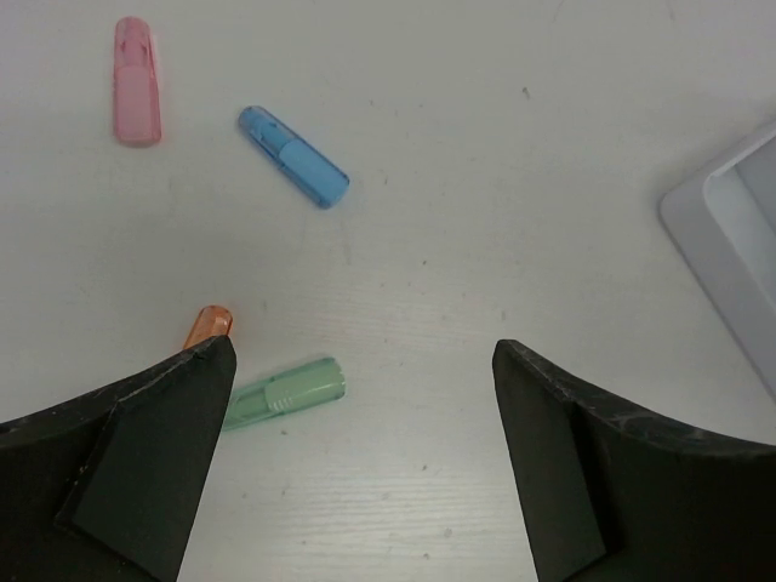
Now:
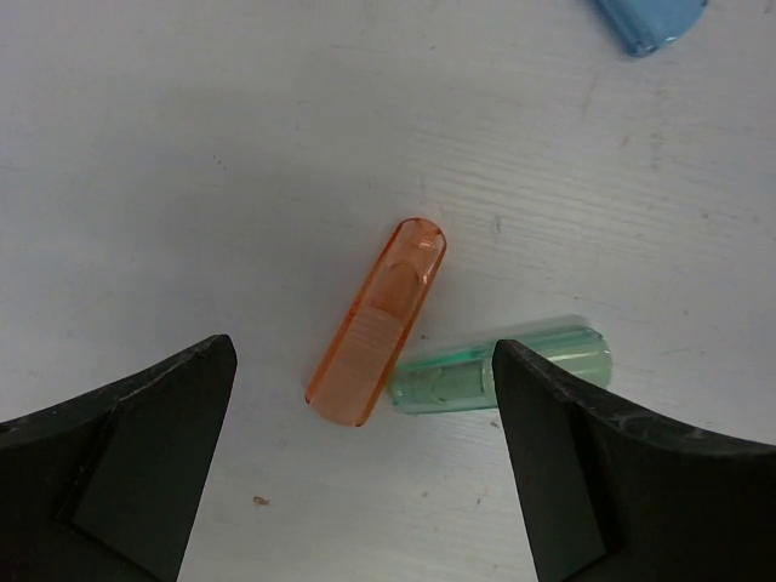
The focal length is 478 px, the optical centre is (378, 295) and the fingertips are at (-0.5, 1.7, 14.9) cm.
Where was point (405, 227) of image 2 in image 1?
[205, 311]
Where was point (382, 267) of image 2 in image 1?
[193, 336]
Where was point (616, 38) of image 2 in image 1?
[310, 200]
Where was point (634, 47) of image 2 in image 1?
[320, 204]
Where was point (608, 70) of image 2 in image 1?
[311, 216]
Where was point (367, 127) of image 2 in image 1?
[176, 257]
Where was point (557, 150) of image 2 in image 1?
[292, 259]
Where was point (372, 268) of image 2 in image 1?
[188, 337]
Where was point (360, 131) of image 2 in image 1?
[172, 260]
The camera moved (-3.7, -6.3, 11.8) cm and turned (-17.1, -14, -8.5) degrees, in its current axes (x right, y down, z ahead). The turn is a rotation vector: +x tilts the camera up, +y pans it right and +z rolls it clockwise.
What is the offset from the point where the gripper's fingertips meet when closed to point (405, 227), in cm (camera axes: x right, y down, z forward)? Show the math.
Same point in image 1: (205, 311)
Lens distortion: small
Without the rotation = (205, 311) rotated by (17.1, 14, 8.5) degrees = (335, 151)
Parallax in y = 151 - 227 = -76 px
Pixels from centre = 151 - 295 = -144 px
Depth = (focal length * move down - pixels from centre * move ahead) / parallax = (478 * (-6.3) - (-144) * 11.8) / (-76) = (-3011.4 - (-1699.2)) / (-76) = -1312.2 / (-76) = 17.3 cm
Right of the camera = (x - centre x) * depth / focal length = (405 - 378) * 17.3 / 478 = 1.0 cm
Down from the camera = (y - centre y) * depth / focal length = (227 - 295) * 17.3 / 478 = -2.5 cm
From the fingertips = (right, down, depth) - fingertips = (1.0, -2.5, 17.3) - (-0.5, 1.7, 14.9) = (1.5, -4.2, 2.4) cm
Would closing now pinch that exact spot? no
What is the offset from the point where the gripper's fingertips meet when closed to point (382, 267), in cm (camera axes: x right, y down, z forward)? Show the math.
Same point in image 1: (193, 336)
Lens distortion: small
Without the rotation = (193, 336) rotated by (17.1, 14, 8.5) degrees = (322, 175)
Parallax in y = 175 - 267 = -92 px
Pixels from centre = 175 - 295 = -120 px
Depth = (focal length * move down - pixels from centre * move ahead) / parallax = (478 * (-6.3) - (-120) * 11.8) / (-92) = (-3011.4 - (-1416)) / (-92) = -1595.4 / (-92) = 17.3 cm
Right of the camera = (x - centre x) * depth / focal length = (382 - 378) * 17.3 / 478 = 0.1 cm
Down from the camera = (y - centre y) * depth / focal length = (267 - 295) * 17.3 / 478 = -1.0 cm
From the fingertips = (right, down, depth) - fingertips = (0.1, -1.0, 17.3) - (-0.5, 1.7, 14.9) = (0.6, -2.7, 2.4) cm
Would closing now pinch that exact spot? no
